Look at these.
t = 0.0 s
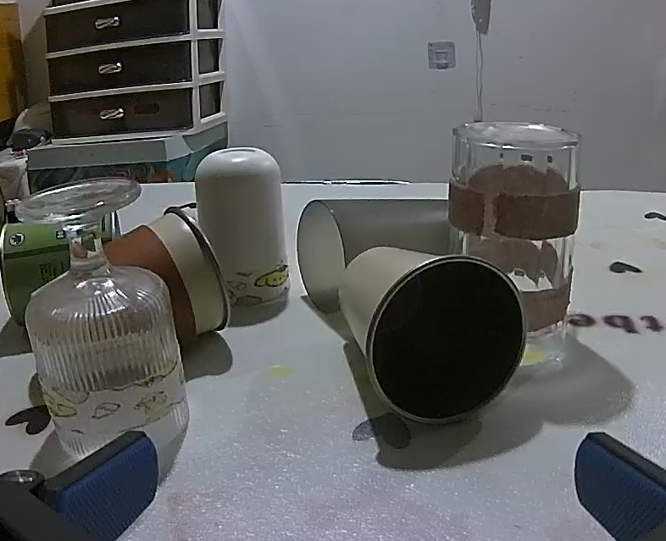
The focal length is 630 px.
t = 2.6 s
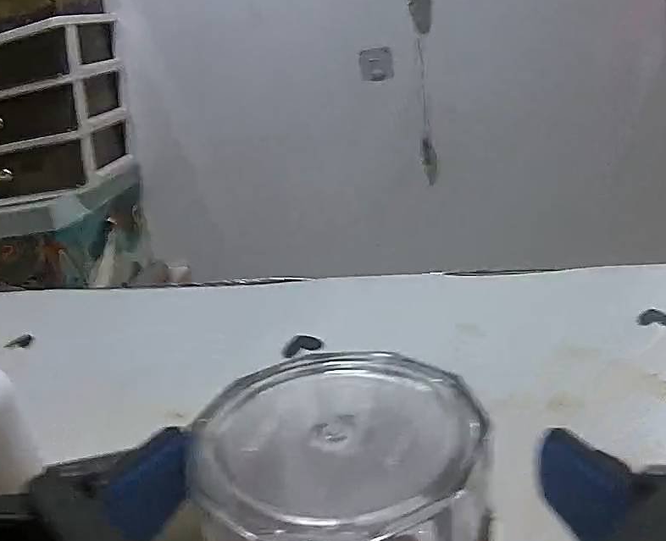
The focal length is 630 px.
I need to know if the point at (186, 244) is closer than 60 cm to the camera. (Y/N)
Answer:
N
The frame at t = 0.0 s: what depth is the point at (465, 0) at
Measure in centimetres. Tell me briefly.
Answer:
Somewhere near 118.7 cm.
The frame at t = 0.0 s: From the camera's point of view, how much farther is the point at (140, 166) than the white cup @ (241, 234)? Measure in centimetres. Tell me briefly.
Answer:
69.9 cm behind.
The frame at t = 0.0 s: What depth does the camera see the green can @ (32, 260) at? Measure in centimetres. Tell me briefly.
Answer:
It's 38.5 cm away.
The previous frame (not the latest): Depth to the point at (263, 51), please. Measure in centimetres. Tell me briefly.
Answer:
Looks like 130.4 cm.
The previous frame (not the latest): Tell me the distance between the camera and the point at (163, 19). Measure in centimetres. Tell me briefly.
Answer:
Roughly 109.9 cm.
